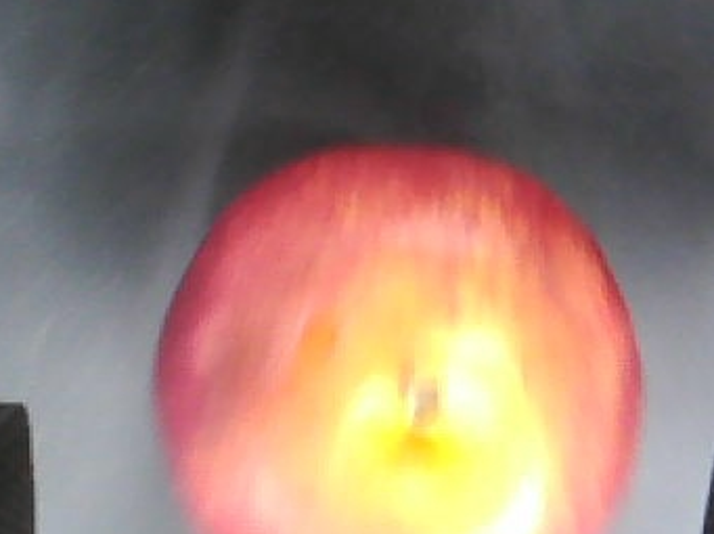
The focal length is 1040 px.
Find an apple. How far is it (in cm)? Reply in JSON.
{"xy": [396, 371], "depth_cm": 15.1}
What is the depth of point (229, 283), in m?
0.165
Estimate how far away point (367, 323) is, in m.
0.154
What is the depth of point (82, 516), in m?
0.219
